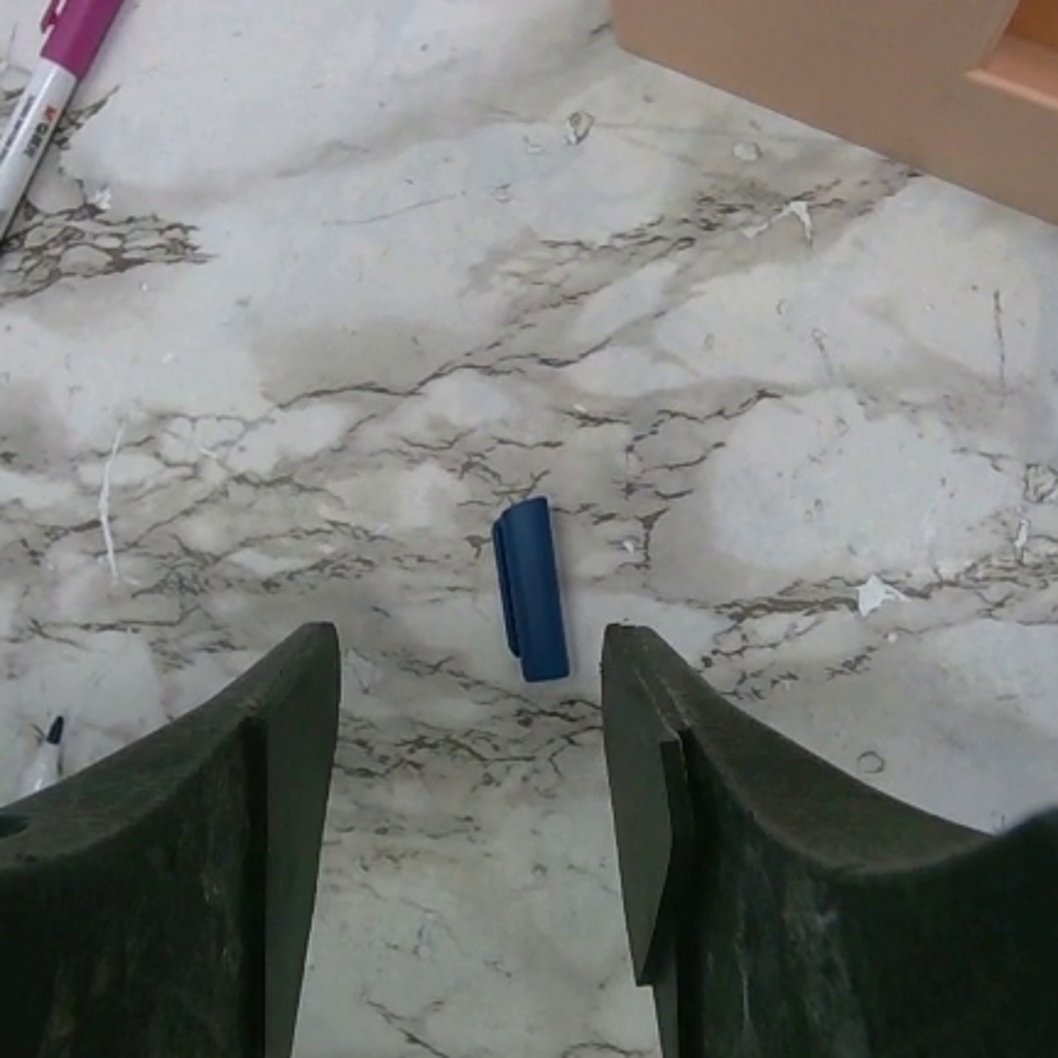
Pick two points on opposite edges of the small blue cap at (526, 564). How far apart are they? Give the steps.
Physical size ≈ 4.2 cm
Edge pixels: (518, 501), (541, 681)
Size in the image = √((541 − 518)² + (681 − 501)²) = 181 px
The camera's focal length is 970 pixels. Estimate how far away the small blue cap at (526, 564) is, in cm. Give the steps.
Depth = focal length × physical size / size in the image = 970 × 4.2 / 181 = 22.5 cm
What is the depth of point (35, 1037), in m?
0.058
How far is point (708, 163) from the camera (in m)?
0.232
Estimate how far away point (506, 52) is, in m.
0.244
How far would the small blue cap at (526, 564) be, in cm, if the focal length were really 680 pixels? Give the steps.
Depth = focal length × physical size / size in the image = 680 × 4.2 / 181 = 15.8 cm
